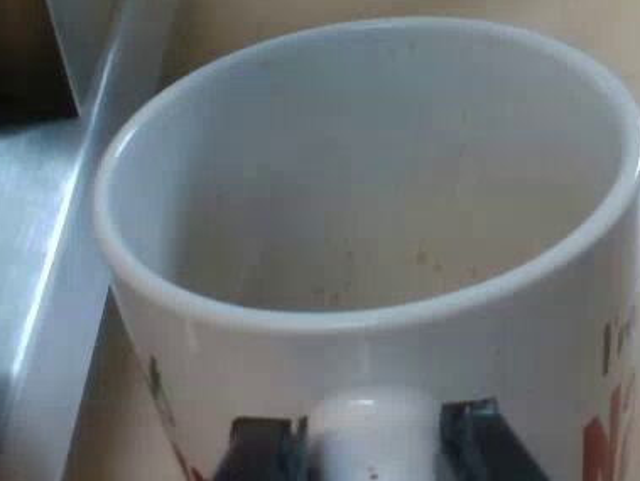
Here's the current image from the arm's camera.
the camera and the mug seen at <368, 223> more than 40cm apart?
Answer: no
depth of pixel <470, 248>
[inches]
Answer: 7.6in
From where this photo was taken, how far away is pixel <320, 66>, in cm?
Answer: 18.4cm
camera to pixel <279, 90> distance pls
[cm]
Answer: 18.4cm
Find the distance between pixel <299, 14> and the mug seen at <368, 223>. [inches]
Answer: 7.5in
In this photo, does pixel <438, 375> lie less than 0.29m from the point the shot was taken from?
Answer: yes
